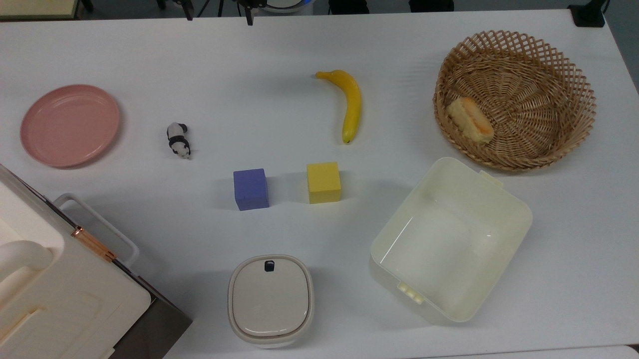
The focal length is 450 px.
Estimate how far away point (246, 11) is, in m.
0.649
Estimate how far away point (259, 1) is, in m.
0.624
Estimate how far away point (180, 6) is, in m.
0.658
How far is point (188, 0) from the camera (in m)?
0.657
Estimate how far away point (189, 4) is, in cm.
66.2
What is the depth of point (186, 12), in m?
0.665
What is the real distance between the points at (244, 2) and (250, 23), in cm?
4.7
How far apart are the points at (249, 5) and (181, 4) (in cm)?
10.5
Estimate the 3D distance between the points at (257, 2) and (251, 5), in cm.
1.2
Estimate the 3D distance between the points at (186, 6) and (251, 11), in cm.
9.5
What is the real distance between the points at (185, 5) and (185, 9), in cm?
0.9
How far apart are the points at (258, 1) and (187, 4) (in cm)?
11.4
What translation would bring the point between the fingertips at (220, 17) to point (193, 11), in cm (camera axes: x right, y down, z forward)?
-4.2, -0.9, -0.2
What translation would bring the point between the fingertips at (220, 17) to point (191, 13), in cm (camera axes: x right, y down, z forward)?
-4.2, -0.3, -0.8
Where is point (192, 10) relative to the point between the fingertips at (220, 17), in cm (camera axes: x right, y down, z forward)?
-4.2, -0.8, -0.6
